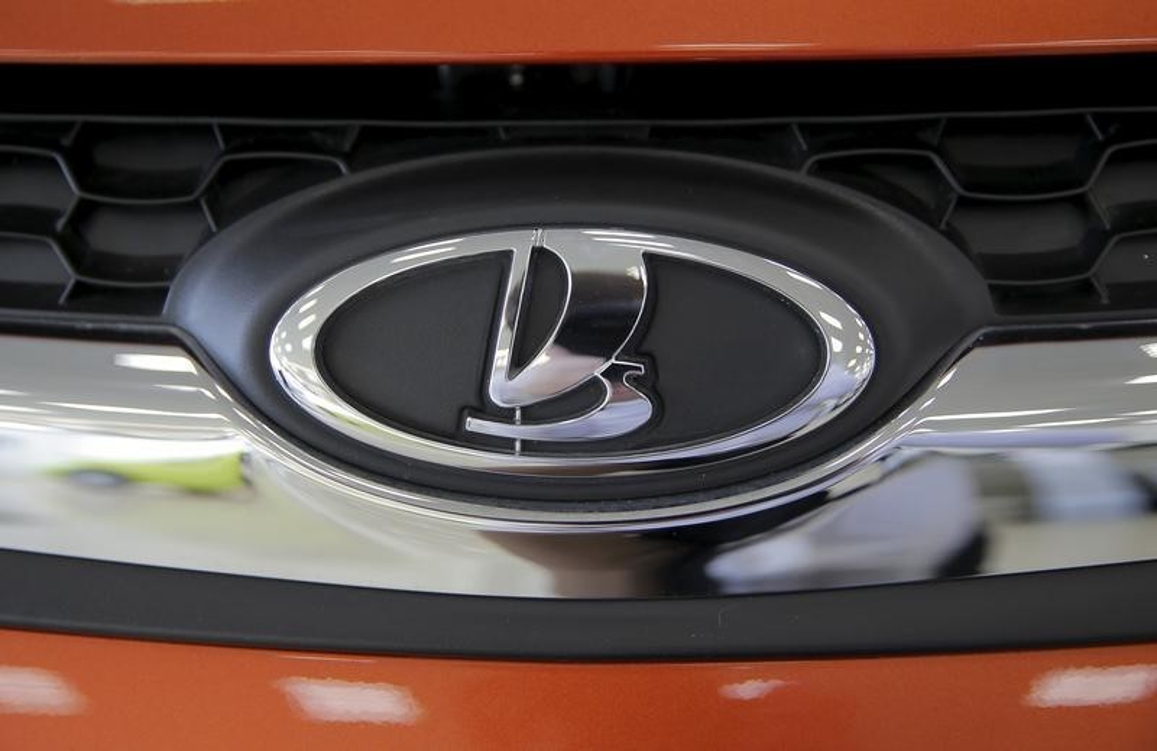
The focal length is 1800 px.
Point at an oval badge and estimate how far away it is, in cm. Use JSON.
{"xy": [569, 353], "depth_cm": 44.5}
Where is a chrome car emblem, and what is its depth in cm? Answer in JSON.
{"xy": [573, 353], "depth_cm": 44.5}
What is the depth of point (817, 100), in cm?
45.8
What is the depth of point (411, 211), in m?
0.451
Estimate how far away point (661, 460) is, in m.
0.448
